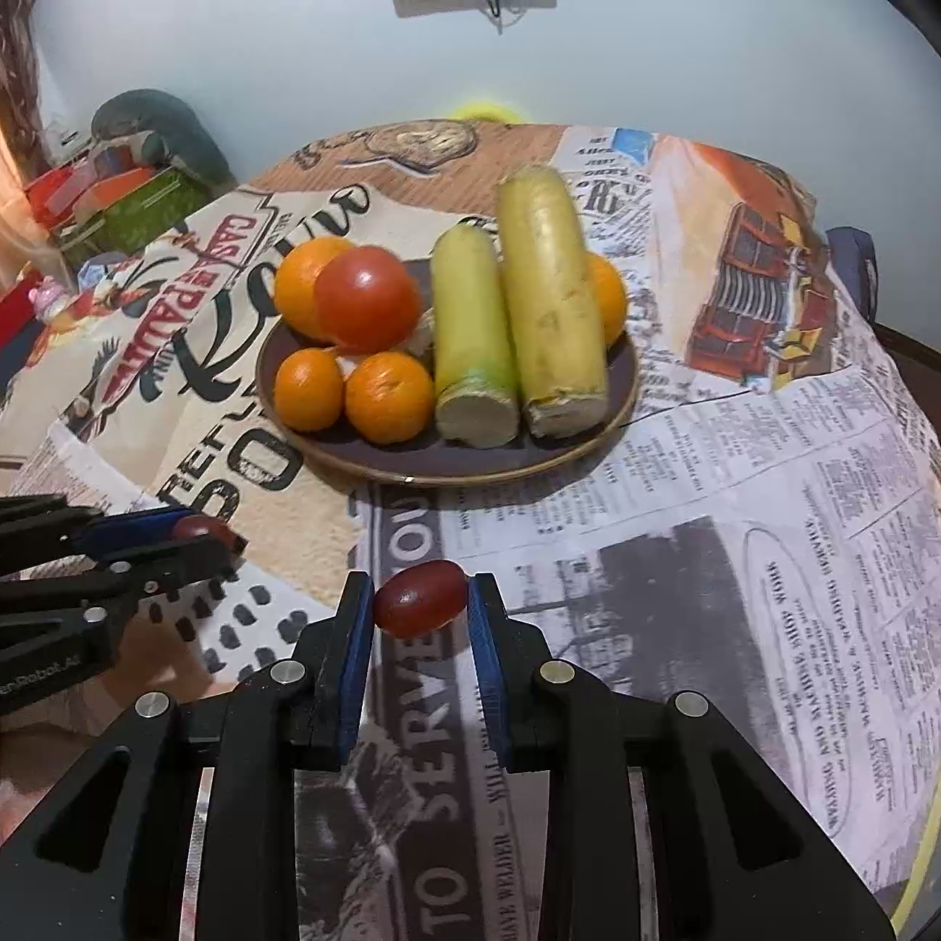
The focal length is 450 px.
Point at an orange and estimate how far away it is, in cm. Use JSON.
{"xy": [391, 386], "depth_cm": 17.0}
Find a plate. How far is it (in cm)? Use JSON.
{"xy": [423, 462], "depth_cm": 17.3}
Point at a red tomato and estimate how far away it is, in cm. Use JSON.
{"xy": [366, 299], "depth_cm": 17.1}
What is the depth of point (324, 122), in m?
1.010
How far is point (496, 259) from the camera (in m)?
0.191
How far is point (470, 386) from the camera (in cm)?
16.1
